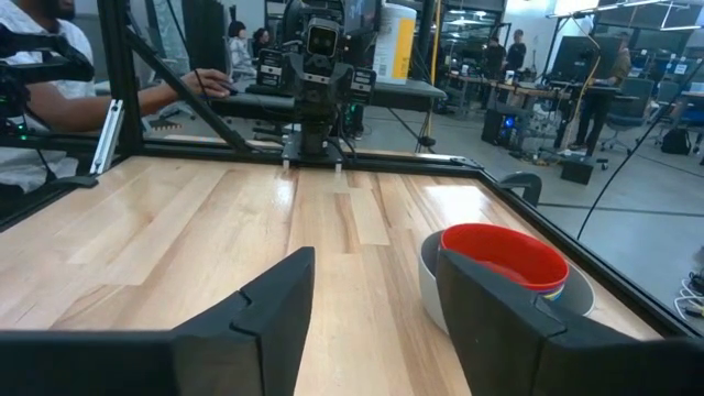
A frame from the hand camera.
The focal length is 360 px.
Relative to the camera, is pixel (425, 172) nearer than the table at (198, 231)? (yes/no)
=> no
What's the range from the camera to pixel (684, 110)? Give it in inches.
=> 182.4 in, roughly.
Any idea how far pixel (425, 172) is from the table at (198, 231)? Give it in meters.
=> 0.504 m
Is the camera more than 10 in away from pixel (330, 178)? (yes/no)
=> yes
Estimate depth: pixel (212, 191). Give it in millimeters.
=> That's 595 mm.
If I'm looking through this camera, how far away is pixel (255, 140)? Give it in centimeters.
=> 88.3 cm from the camera.
